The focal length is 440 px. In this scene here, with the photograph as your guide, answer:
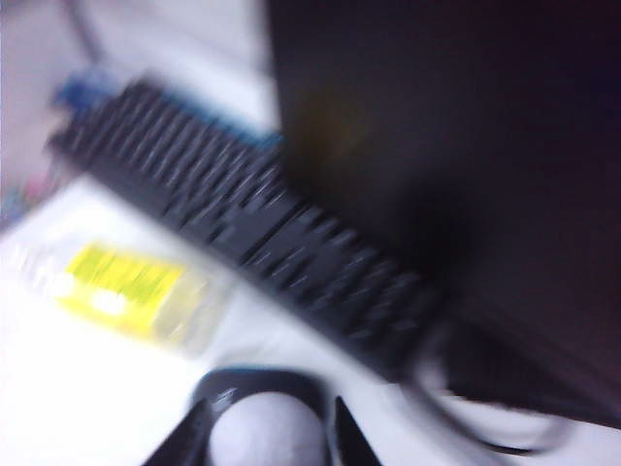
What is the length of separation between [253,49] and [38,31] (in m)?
0.354

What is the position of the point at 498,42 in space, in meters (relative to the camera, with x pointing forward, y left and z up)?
(0.135, -0.055, 0.057)

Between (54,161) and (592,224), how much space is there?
508 millimetres

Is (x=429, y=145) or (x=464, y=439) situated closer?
(x=429, y=145)

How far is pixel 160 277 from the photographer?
31.6 centimetres

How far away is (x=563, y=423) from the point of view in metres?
0.293

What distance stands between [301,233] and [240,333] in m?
0.094

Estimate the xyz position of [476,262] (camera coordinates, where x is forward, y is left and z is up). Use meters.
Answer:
(0.218, -0.079, -0.015)

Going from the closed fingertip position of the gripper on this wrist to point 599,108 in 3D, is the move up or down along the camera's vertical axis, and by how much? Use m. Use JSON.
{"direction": "up", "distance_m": 0.073}

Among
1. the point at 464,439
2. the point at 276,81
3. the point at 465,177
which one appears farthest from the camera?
the point at 464,439

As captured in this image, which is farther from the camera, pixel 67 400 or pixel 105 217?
pixel 105 217

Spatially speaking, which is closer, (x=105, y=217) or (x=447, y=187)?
(x=447, y=187)

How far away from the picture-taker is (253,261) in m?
0.356

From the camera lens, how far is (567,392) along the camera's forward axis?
28.0 cm

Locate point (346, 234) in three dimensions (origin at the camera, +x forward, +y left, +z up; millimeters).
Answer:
(363, -25, -2)

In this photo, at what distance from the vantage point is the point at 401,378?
0.306 meters

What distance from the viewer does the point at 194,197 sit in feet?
1.328

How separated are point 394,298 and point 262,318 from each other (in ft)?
0.352

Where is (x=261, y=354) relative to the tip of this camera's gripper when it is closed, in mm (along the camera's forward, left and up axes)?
(242, 33, -57)

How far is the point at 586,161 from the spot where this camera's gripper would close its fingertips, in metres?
0.121

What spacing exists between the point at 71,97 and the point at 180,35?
0.750 ft

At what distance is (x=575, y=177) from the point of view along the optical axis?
0.486ft

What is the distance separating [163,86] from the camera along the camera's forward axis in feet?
1.692

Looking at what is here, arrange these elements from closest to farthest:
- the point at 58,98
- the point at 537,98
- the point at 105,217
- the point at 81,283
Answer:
1. the point at 537,98
2. the point at 81,283
3. the point at 105,217
4. the point at 58,98

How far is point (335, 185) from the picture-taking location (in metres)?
0.262

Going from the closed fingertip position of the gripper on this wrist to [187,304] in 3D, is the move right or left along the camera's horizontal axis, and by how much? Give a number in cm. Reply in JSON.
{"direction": "left", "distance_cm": 8.4}

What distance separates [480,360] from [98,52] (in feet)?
1.989
